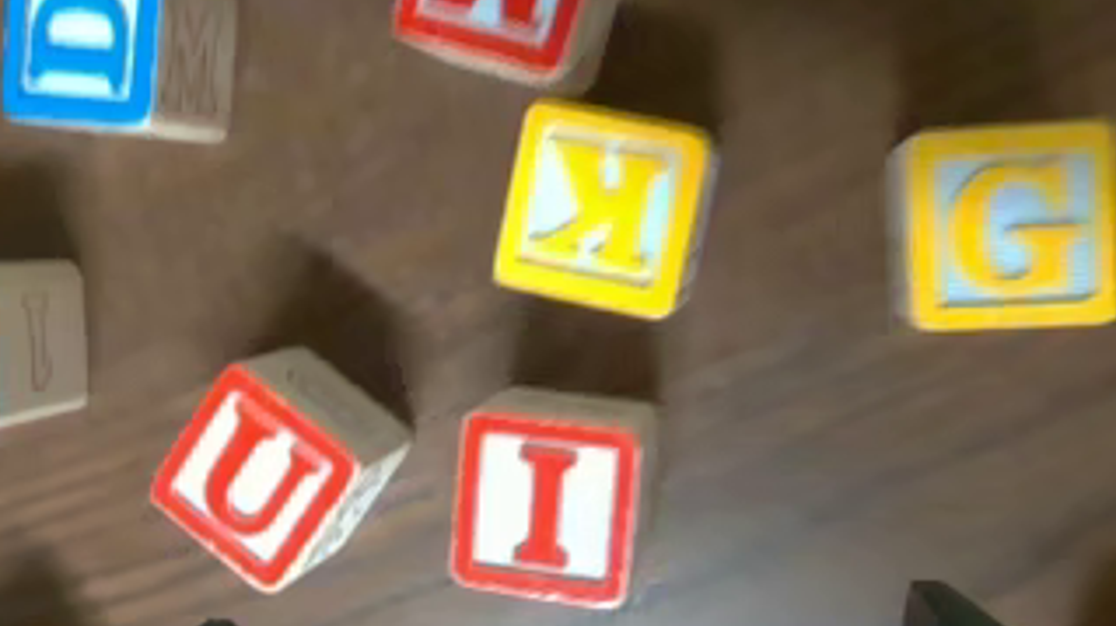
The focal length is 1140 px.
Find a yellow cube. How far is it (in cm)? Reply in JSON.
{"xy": [613, 169], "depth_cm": 18.4}
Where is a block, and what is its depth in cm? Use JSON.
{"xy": [288, 452], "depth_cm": 19.7}
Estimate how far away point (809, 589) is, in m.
0.21
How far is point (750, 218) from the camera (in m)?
0.21
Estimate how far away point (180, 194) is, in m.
0.23
